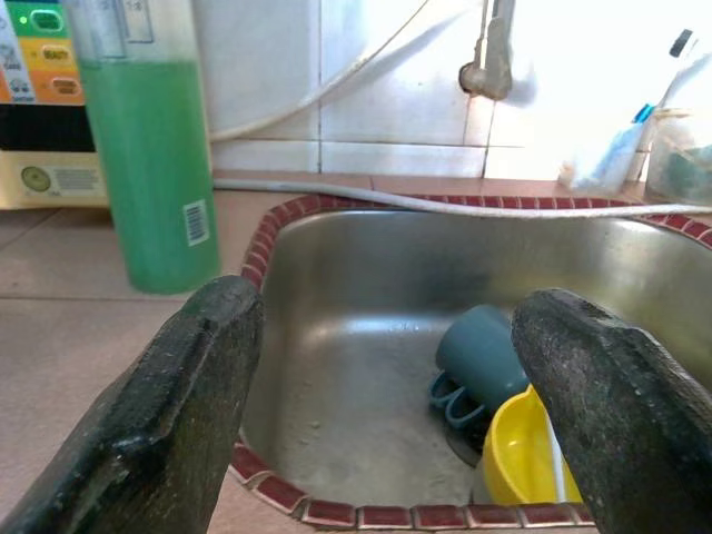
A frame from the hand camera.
Query: What distance separates the teal mug at (485, 353) from the camera?
(a) 0.389m (b) 0.193m
Result: a
Query: Give me the range from the camera to point (536, 372).
(a) 0.093m (b) 0.309m (c) 0.170m (d) 0.051m
Result: a
Query: Compare the depth of point (396, 401) and point (28, 41). Which is farther?
(a) point (396, 401) (b) point (28, 41)
Result: a
Query: Roughly how far is point (28, 41) from point (584, 290) in the actual scene?
(a) 0.525m (b) 0.855m
Result: a
Query: I want to know how far point (436, 297) is from the camera.
(a) 0.487m (b) 0.109m (c) 0.051m (d) 0.230m
Result: a
Query: What's the range from the camera to point (584, 290)?
(a) 0.112m (b) 0.054m (c) 0.488m (d) 0.234m
Result: c
